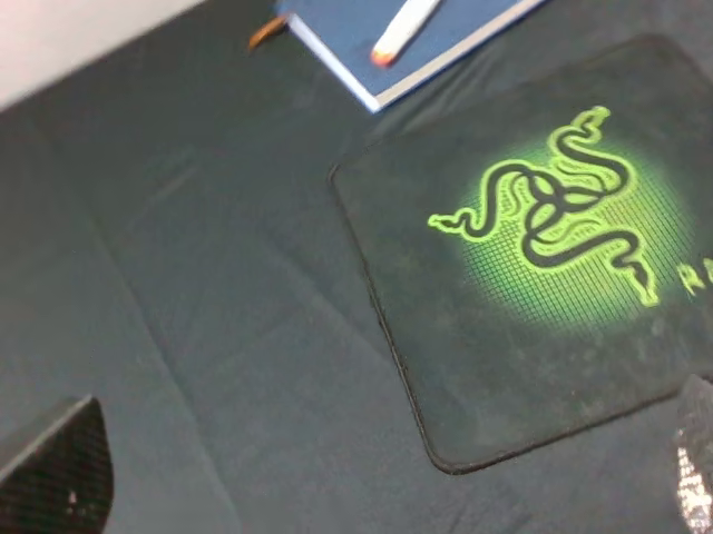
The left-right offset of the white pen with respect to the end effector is 2.2 centimetres to the right.
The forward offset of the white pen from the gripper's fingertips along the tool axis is 44.7 centimetres.
